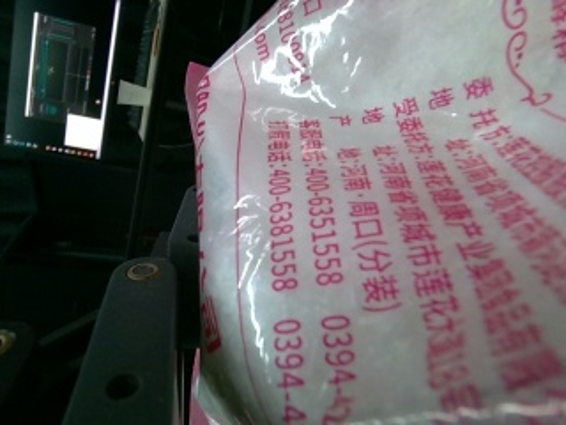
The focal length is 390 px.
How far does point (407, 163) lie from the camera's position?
0.285 feet

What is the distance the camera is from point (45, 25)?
2.167 m

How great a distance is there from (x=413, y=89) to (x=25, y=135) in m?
2.831

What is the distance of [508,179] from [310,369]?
2.09 inches

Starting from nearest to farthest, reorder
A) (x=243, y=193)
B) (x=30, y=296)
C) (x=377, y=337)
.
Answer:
1. (x=377, y=337)
2. (x=243, y=193)
3. (x=30, y=296)

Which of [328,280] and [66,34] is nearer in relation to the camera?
[328,280]

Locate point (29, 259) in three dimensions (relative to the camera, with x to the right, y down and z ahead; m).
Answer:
(-1.457, 0.270, 2.080)

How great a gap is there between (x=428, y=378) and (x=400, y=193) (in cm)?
3.5

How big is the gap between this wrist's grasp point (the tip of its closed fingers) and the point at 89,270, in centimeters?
234.1

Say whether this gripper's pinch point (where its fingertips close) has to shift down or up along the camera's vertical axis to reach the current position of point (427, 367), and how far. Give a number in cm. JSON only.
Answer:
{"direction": "down", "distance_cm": 2.1}

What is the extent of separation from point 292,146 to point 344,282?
1.55 inches

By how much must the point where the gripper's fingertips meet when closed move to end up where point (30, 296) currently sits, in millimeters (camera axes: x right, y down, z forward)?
(-1391, 462, 1886)

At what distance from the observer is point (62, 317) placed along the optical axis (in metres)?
2.098

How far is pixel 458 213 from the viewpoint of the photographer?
75 mm

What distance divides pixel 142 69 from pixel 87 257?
4.073ft

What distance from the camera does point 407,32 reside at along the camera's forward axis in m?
0.097

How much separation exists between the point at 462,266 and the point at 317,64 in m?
0.063

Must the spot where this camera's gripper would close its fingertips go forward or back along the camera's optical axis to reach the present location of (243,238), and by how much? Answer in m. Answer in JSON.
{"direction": "back", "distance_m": 0.031}

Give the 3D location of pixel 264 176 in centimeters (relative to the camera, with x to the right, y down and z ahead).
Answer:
(-0.4, -0.8, 8.9)

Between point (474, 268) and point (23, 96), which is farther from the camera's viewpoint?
point (23, 96)

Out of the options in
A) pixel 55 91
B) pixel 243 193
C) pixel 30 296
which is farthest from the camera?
pixel 55 91

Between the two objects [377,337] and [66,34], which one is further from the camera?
[66,34]

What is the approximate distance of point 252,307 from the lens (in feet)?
0.239

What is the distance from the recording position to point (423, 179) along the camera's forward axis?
8.3 cm

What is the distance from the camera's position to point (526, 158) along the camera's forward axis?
0.080 metres

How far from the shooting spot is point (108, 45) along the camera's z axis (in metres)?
2.279

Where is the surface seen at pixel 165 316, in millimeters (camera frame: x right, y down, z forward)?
(-21, 18, 66)
